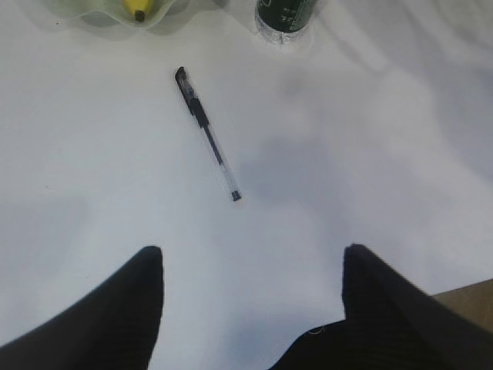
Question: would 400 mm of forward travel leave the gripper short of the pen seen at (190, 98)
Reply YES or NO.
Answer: NO.

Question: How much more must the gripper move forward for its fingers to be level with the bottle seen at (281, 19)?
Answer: 31.1 cm.

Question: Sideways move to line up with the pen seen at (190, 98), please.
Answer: Left: 6.2 cm.

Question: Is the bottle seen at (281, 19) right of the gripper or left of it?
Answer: Right.

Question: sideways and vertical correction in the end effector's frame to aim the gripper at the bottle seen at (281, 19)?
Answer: Right: 3.0 cm; up: 7.9 cm.

